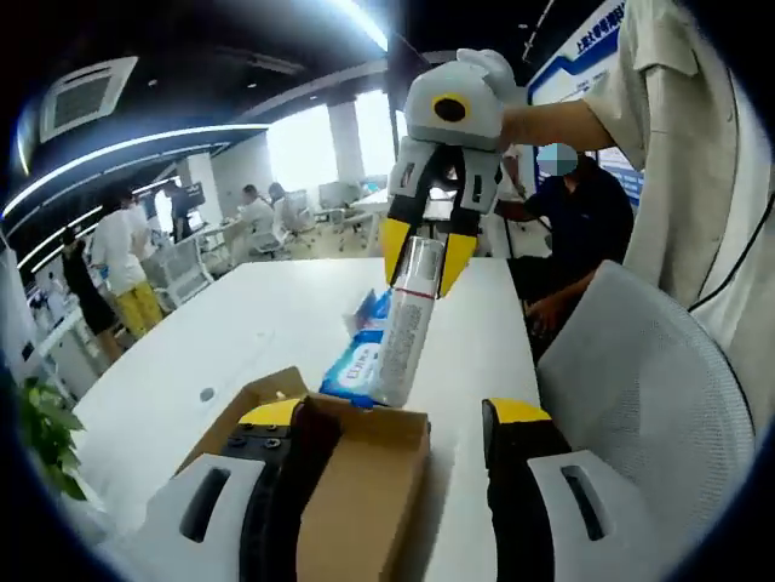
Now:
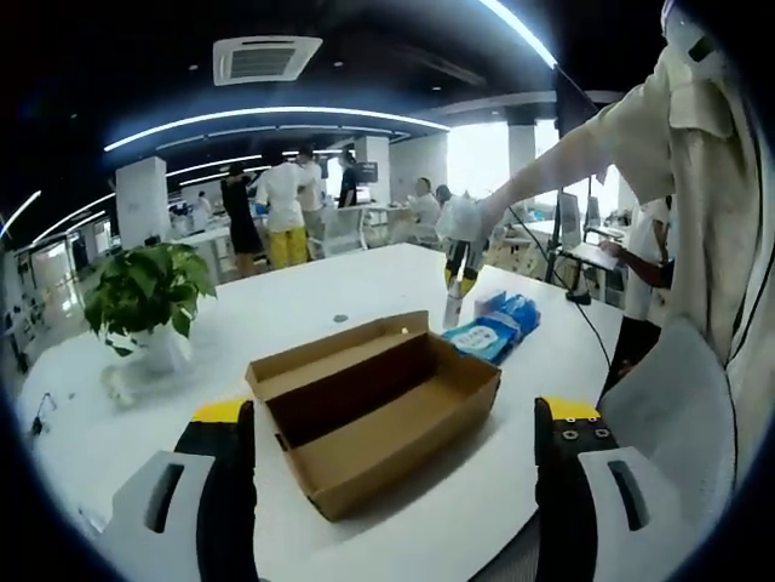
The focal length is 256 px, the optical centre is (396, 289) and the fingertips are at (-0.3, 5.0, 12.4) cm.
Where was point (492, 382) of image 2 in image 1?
[425, 428]
